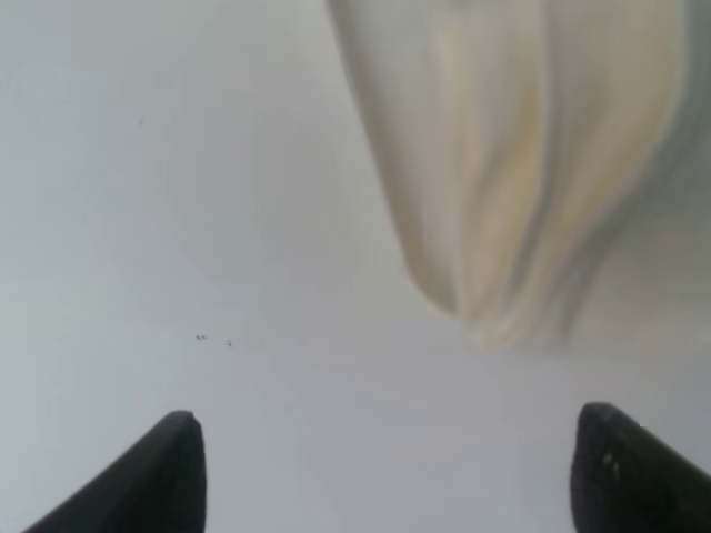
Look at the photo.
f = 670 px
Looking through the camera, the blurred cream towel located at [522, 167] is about 214 mm away.
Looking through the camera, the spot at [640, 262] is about 229 mm away.
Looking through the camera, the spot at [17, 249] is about 188 mm away.
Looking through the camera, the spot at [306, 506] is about 223 mm away.
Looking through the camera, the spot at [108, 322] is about 200 mm away.
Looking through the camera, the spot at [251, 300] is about 209 mm away.
